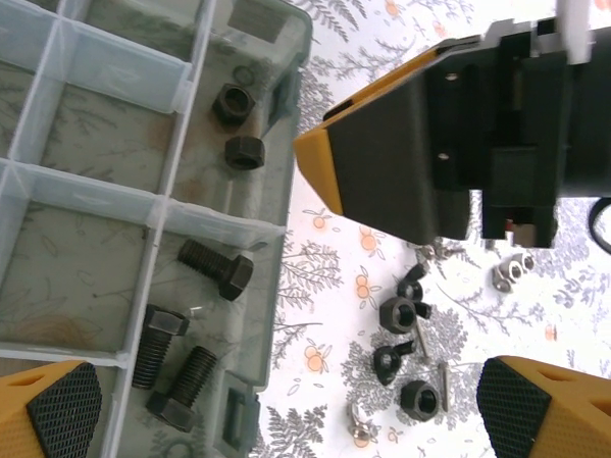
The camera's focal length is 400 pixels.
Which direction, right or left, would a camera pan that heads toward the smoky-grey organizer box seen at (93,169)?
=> left
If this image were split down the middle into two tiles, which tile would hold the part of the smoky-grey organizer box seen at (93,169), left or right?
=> left
